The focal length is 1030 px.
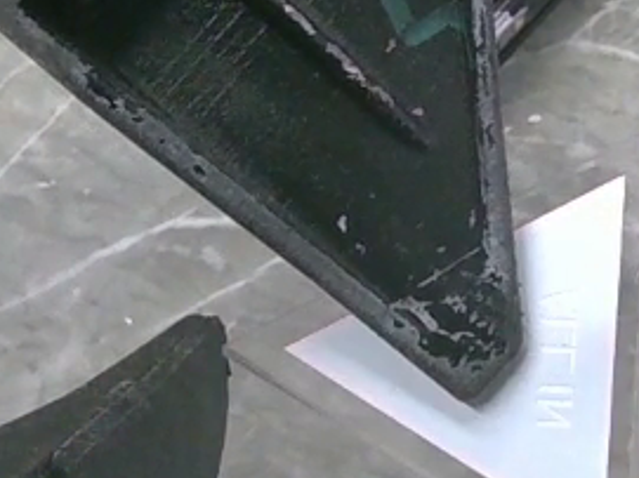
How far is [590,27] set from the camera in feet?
1.151

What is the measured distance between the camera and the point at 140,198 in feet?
1.079

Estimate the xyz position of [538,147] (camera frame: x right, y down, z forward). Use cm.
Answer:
(7.2, -3.0, 32.9)

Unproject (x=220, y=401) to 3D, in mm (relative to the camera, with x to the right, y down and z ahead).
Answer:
(-13, 22, 145)

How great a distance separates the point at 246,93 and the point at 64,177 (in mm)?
209

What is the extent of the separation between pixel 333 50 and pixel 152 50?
2.3 centimetres

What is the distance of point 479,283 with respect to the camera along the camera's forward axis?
142mm

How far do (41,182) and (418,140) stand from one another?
0.219 metres

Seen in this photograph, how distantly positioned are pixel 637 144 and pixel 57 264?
0.610ft

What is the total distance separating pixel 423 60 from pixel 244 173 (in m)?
0.028

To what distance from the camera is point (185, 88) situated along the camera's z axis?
13.7 centimetres

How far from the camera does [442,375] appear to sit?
145mm

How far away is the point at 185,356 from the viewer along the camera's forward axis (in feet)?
0.423

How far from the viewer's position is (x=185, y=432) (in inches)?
5.03

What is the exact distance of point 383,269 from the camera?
142mm

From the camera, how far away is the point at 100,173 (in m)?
0.334

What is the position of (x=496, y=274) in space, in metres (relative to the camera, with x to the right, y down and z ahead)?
(0.025, 0.005, 0.143)
